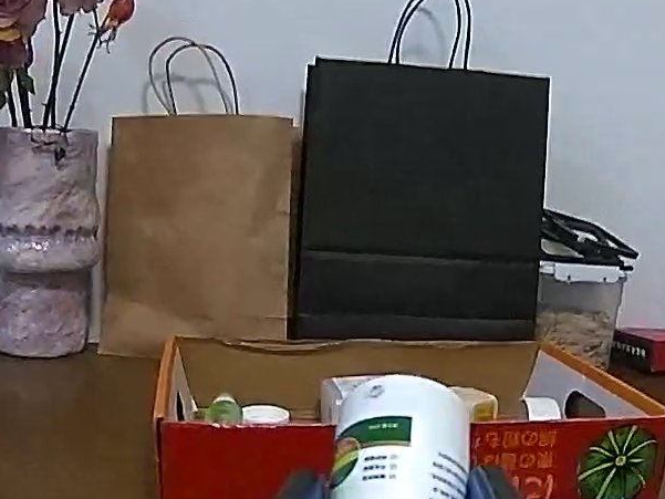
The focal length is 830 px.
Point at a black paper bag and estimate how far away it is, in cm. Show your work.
Pixel: (424, 166)
Edges: (301, 158), (545, 171)
Apparent span = √((545 − 301)² + (171 − 158)²) = 244 px
True span ≈ 25.5 cm
Distance from the camera = focal length × true span / apparent span = 830 × 25.5 / 244 = 86.7 cm
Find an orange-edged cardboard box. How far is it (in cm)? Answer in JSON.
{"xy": [602, 451], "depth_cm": 50.4}
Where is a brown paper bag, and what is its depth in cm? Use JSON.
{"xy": [196, 227], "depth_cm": 85.7}
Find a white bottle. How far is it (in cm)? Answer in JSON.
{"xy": [399, 471], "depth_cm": 14.2}
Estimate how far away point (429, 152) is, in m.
0.841
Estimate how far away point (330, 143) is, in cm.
82.8
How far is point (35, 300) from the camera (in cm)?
79.9
